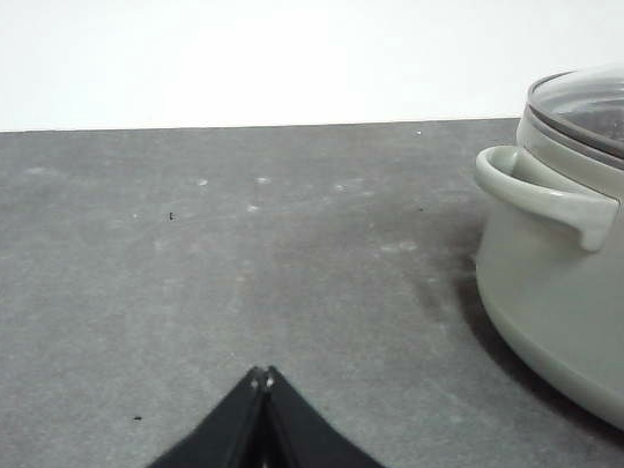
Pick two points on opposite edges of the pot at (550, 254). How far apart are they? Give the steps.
True span ≈ 17.9 cm
Opposite edges: (550, 78), (550, 383)
Apparent span = 383 - 78 = 305 px
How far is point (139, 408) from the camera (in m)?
0.283
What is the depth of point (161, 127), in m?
0.709
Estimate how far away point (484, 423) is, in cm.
27.5
